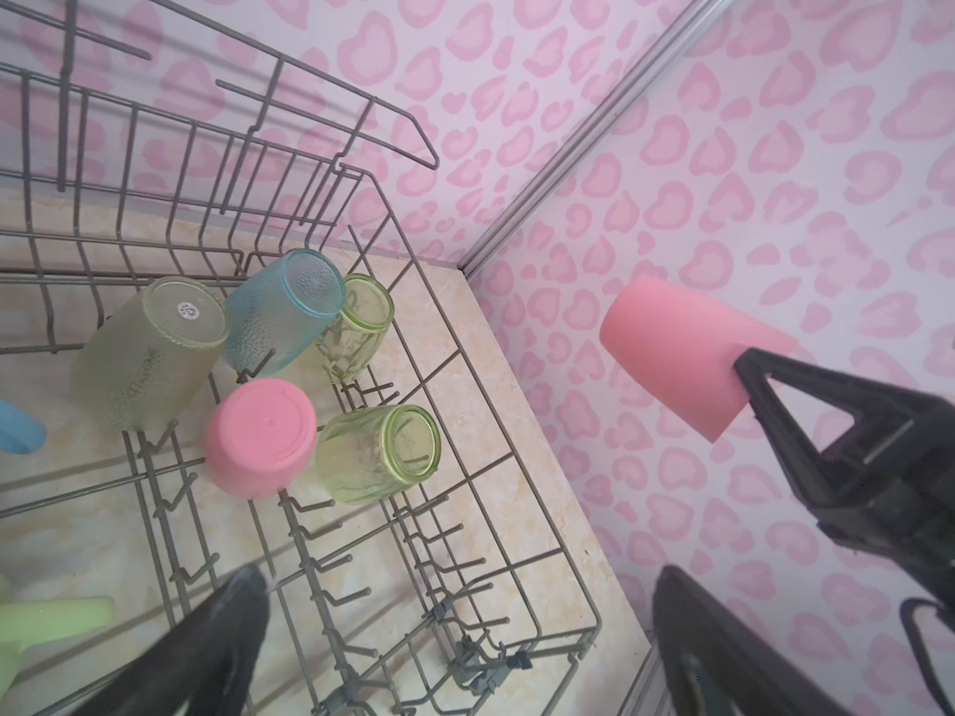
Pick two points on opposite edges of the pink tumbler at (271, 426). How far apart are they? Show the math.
Real span ≈ 8.2 cm
Edge pixels: (215, 483), (305, 393)
Span in pixels = sqrt((305 - 215)^2 + (483 - 393)^2) = 127 px
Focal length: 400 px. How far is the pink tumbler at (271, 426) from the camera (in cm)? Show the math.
Distance = focal length * real span / span in pixels = 400 * 8.2 / 127 = 25.8 cm
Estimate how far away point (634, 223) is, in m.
0.686
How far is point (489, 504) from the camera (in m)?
0.557
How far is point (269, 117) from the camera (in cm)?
46.4
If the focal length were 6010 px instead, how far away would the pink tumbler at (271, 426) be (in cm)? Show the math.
Distance = focal length * real span / span in pixels = 6010 * 8.2 / 127 = 388.0 cm
